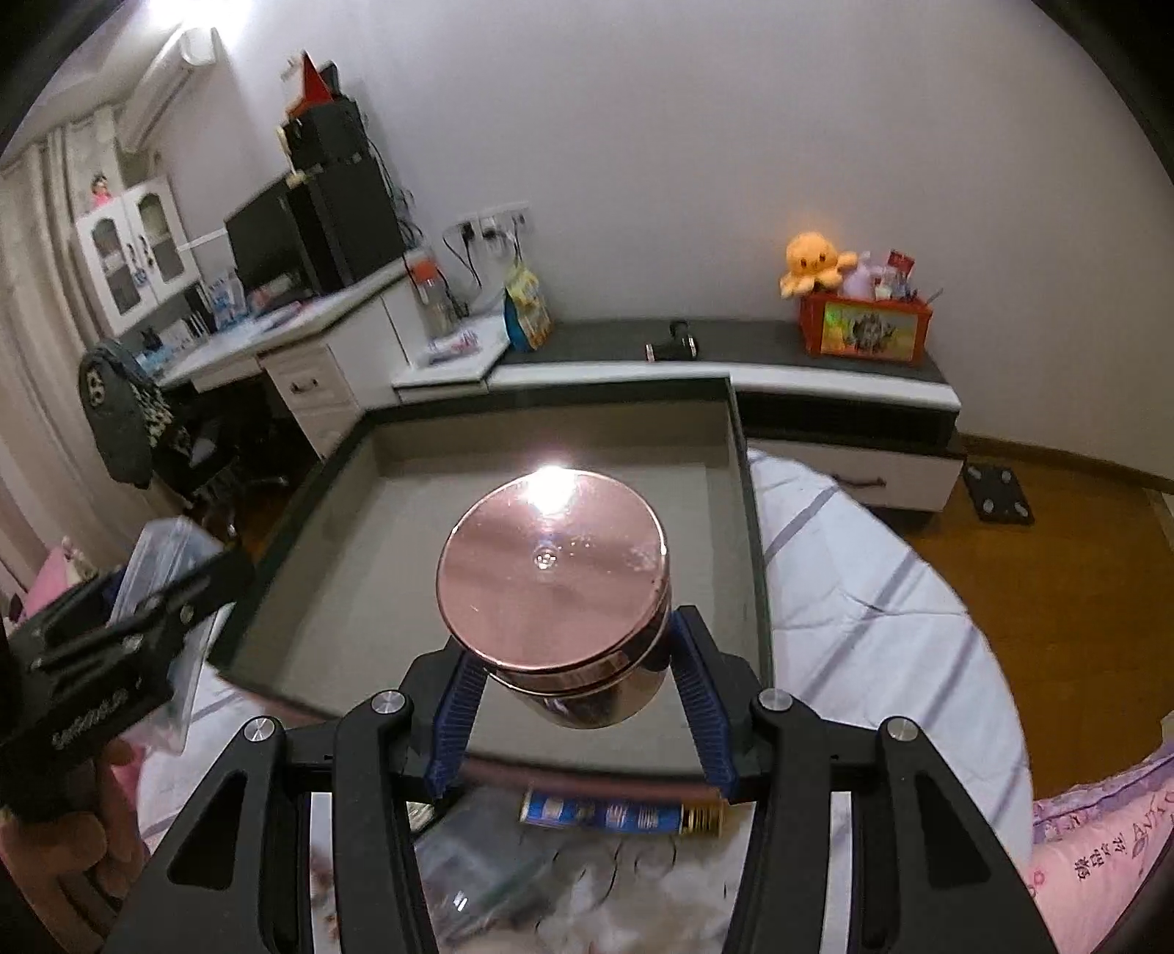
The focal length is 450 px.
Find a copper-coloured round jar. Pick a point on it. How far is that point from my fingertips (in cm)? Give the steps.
Where the fingertips would meet: pixel (581, 628), depth ≈ 12.9 cm
Copper-coloured round jar: pixel (555, 580), depth ≈ 8.7 cm
Ahead = object depth - fingertip depth = 8.7 - 12.9 = -4.2 cm
Right of the fingertips ≈ -0.6 cm
Down from the fingertips ≈ -2.1 cm
Distance = √(ahead² + right² + down²) = √((-4.2)² + (-0.6)² + (-2.1)²) = 4.7 cm
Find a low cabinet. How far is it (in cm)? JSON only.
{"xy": [808, 382], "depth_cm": 87.8}
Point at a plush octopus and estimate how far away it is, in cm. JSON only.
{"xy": [811, 261], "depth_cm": 83.7}
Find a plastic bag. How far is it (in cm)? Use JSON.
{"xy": [478, 874], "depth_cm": 14.1}
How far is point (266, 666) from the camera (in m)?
0.217
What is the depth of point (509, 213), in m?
1.106
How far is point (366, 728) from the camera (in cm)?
6.6
